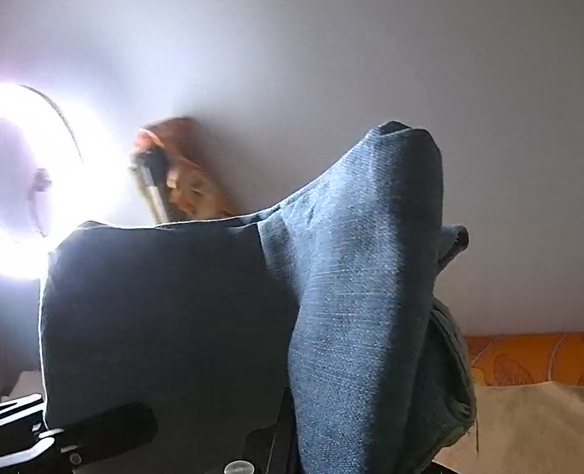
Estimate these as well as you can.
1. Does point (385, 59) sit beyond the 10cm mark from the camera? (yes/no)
Yes.
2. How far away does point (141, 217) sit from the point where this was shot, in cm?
It's roughly 46.4cm from the lens.
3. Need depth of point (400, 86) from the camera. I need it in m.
Somewhere near 0.292m.
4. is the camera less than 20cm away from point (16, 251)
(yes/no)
No.
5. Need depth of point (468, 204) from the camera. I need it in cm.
About 31.8cm.
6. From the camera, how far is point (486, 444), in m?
0.263m from the camera.
